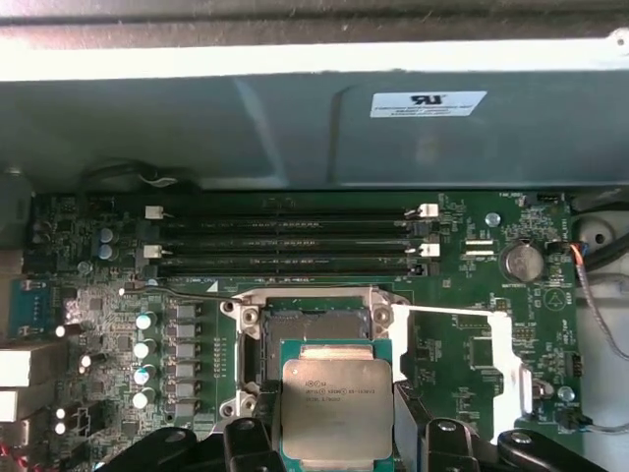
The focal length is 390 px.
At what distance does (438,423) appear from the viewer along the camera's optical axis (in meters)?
0.112

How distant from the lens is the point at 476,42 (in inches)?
2.69

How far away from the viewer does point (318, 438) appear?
0.144 m

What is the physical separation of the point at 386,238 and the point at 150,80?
16.0cm

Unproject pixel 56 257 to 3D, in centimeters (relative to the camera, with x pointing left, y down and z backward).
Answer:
(14.6, 0.9, -21.7)

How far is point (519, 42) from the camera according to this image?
6.8cm

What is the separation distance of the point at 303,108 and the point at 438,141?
5.8 cm

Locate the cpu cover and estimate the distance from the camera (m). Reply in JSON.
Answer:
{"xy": [506, 352], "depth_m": 0.161}

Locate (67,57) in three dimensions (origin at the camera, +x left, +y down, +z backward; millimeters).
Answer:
(45, -33, -70)

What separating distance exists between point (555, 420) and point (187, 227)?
225 millimetres

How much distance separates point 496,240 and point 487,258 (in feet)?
0.037

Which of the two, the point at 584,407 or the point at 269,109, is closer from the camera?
the point at 269,109

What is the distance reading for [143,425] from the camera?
209 mm

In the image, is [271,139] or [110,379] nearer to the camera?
[271,139]

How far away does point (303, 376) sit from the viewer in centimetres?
14.7

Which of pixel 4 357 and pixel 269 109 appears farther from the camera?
pixel 4 357

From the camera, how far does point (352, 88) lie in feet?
0.329

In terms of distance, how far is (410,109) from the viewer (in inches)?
4.49
